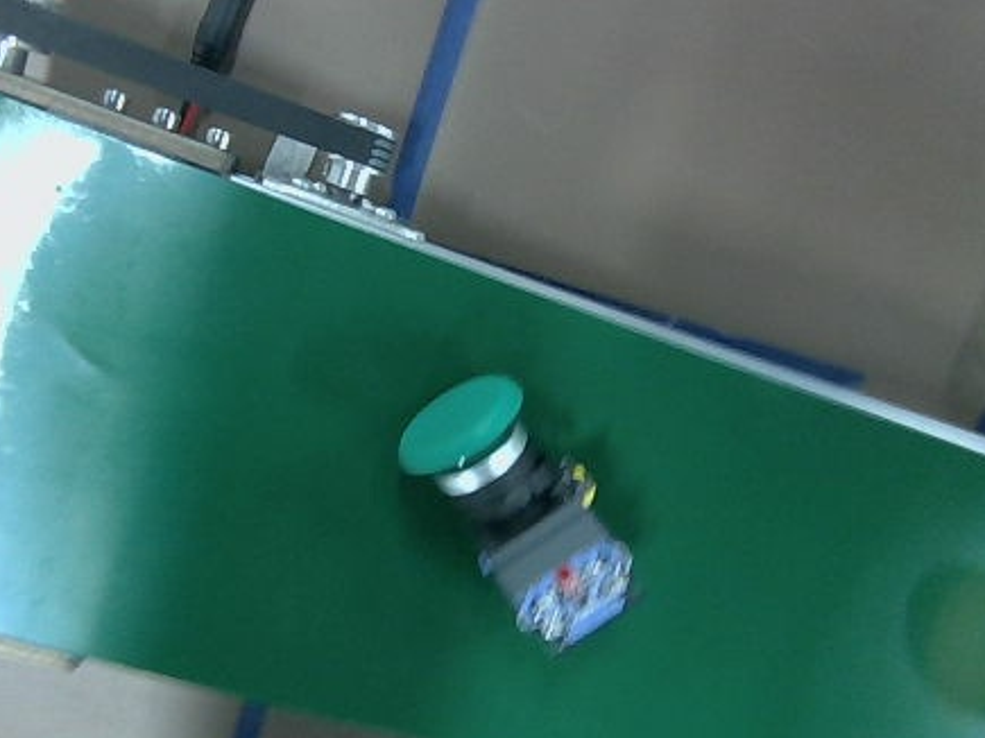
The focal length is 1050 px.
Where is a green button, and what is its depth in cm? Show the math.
Location: (456, 431)
Opposite edges: (401, 465), (520, 386)
Apparent size = sqrt((520 - 401)**2 + (465 - 386)**2) = 143 px
Physical size ~ 4.2 cm
Distance from the camera = focal length * physical size / apparent size = 1050 * 4.2 / 143 = 30.8 cm
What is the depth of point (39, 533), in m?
0.302
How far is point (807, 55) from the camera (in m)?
0.367
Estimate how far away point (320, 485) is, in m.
0.308
